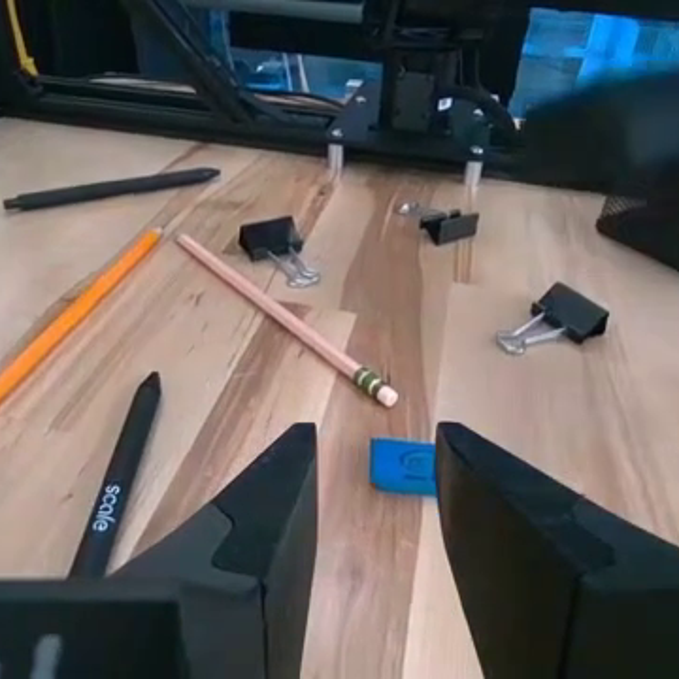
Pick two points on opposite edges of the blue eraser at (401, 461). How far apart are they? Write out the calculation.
Physical size ≈ 2.0 cm
Endpoints: (401, 440), (401, 493)
Size in the image = 493 - 440 = 53 px
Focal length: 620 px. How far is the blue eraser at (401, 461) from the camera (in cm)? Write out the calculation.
Distance from the camera = focal length · physical size / size in the image = 620 · 2.0 / 53 = 23.4 cm
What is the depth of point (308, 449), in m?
0.092
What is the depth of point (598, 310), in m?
0.297
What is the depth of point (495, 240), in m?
0.385
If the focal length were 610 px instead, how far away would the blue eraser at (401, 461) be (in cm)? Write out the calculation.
Distance from the camera = focal length · physical size / size in the image = 610 · 2.0 / 53 = 23.0 cm
